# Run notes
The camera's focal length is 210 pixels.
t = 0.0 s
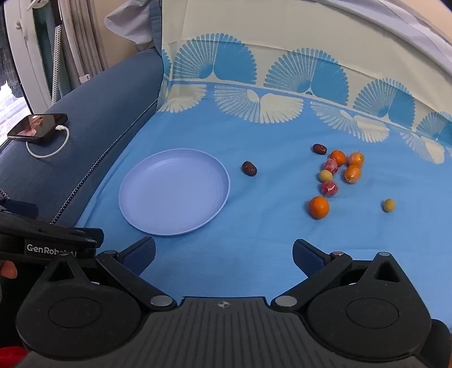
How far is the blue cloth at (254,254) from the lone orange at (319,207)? 13.2 centimeters.
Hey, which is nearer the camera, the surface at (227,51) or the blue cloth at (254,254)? The blue cloth at (254,254).
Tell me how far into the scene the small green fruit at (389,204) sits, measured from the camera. 32.6 centimeters.
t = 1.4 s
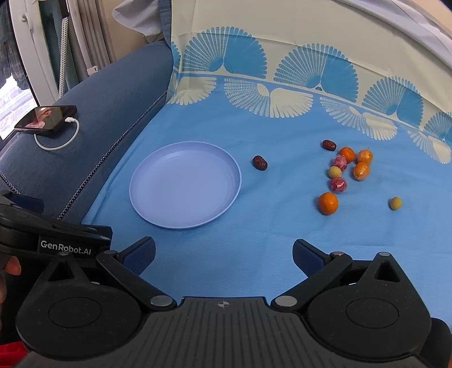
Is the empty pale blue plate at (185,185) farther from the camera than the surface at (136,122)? No.
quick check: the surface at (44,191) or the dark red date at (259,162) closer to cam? The surface at (44,191).
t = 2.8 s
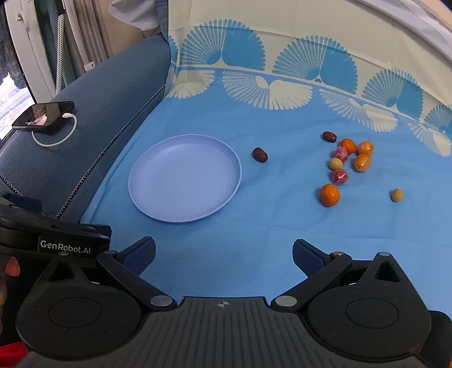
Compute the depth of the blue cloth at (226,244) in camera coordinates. 30.2 centimeters.
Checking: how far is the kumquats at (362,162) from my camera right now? 36.1 centimeters.
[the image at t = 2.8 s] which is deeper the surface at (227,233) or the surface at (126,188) The surface at (126,188).
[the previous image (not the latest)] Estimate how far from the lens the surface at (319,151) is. 43.4 centimeters.
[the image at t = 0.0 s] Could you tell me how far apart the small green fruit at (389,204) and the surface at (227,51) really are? 59.2 centimeters.
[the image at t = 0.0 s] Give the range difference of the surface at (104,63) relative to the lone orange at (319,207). 48.8 centimeters.
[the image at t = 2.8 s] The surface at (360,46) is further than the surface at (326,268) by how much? 35.6 centimeters.
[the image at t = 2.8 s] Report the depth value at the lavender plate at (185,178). 37.4 centimeters.
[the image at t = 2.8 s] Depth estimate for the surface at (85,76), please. 37.8 centimeters.
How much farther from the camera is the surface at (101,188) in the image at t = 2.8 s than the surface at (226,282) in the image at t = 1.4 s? 7.7 centimeters.
